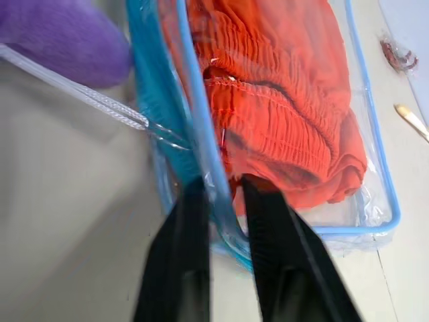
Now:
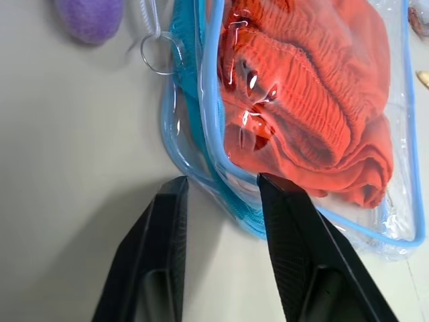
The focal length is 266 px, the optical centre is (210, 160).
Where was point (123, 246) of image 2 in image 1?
on the gripper
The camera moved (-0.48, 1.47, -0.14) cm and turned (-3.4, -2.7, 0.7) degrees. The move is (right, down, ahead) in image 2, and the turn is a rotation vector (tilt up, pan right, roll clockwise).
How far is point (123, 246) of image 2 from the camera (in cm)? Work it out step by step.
In image 1: it moves with the camera, so can't triangulate
Depth by eye: about 6.5 cm
